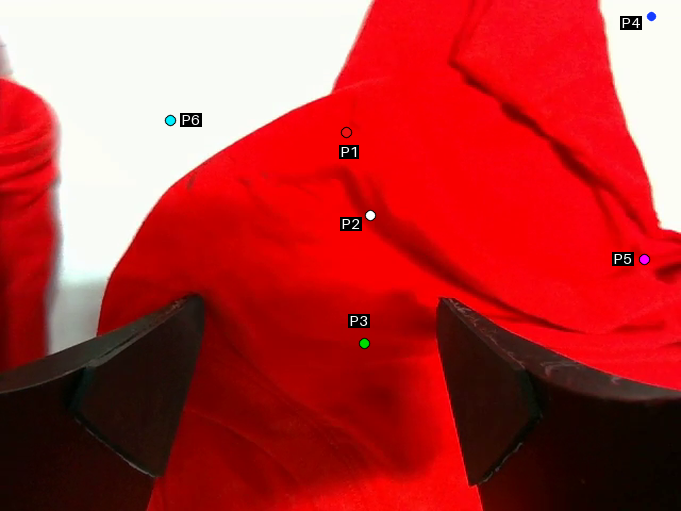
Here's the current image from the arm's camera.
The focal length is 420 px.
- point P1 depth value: 0.153 metres.
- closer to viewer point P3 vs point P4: Point P3.
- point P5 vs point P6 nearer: Point P6.
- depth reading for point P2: 0.159 metres.
